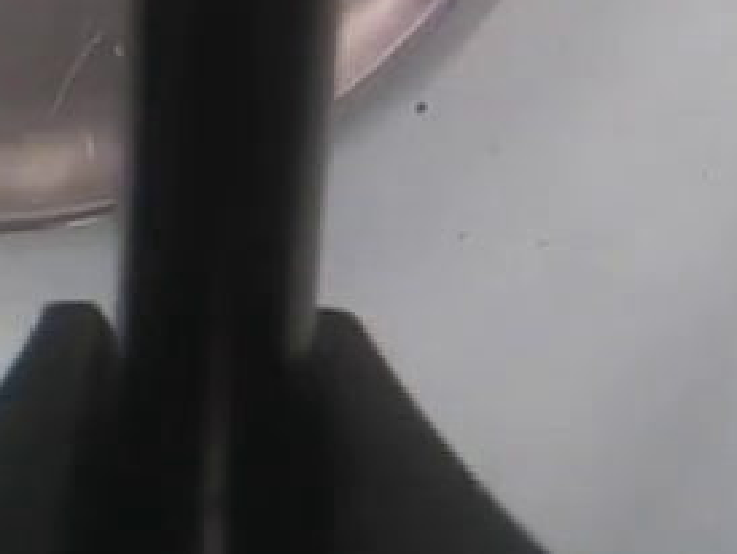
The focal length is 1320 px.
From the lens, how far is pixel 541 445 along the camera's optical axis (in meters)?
0.313

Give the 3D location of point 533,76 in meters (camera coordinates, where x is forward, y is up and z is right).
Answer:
(0.305, 0.046, 0.037)

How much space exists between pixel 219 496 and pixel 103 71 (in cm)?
19.1

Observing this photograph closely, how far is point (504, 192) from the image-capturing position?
0.306m

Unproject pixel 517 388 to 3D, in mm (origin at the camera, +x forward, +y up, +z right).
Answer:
(311, -25, 33)

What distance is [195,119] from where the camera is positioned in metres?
0.111

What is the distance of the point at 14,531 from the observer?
0.084m

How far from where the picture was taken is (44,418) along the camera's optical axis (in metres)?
0.099

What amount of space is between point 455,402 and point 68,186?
10.0cm

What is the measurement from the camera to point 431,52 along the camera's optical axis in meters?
0.301

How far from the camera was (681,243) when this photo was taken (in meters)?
0.314

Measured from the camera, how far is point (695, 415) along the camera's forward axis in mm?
319

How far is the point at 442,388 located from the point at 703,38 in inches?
3.90

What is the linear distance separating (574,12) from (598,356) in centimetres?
7.8

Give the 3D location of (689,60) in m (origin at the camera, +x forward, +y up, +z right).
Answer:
(0.311, 0.050, 0.073)

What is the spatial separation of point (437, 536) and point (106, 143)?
214mm

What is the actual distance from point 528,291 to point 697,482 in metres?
0.058

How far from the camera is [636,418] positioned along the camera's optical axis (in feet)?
1.038
